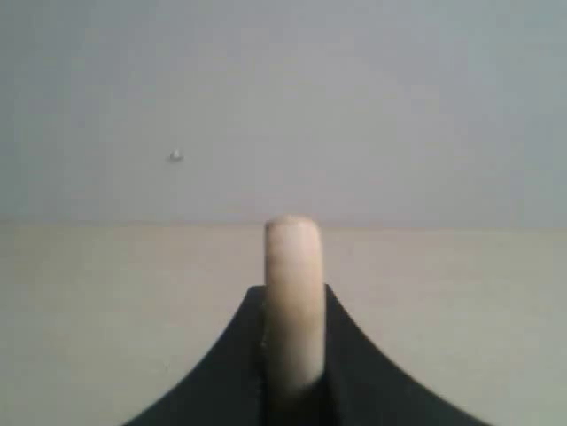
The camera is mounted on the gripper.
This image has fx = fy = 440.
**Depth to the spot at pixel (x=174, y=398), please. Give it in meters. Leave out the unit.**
0.072

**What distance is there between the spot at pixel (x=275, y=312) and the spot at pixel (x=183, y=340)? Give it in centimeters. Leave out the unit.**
48.7

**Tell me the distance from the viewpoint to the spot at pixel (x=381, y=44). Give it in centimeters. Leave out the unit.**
54.1

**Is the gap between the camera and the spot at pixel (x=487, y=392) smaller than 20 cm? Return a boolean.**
False

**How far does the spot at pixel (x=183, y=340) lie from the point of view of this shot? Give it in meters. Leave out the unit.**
0.527

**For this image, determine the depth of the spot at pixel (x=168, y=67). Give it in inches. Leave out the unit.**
24.7

